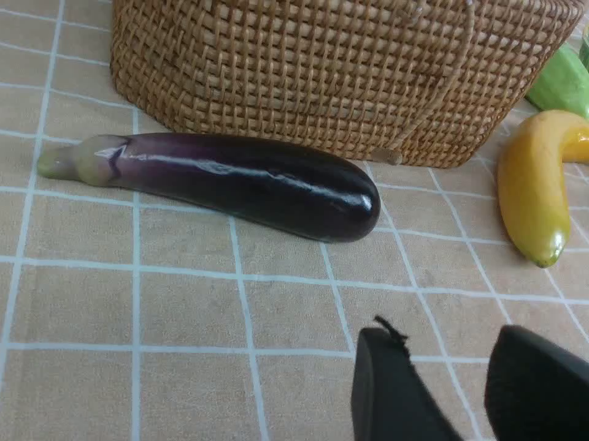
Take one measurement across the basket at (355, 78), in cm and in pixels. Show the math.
Actual size ≈ 23.6 cm
Edge pixels: (113, 83), (531, 83)
Apparent size = 531 - 113 = 418 px
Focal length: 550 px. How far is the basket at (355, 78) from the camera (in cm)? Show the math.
Distance = focal length × actual size / apparent size = 550 × 23.6 / 418 = 31.1 cm
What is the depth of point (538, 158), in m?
0.34
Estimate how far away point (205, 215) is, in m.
0.28
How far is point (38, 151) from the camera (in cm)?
27.5
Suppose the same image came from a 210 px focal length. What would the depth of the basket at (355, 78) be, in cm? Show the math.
Distance = focal length × actual size / apparent size = 210 × 23.6 / 418 = 11.9 cm
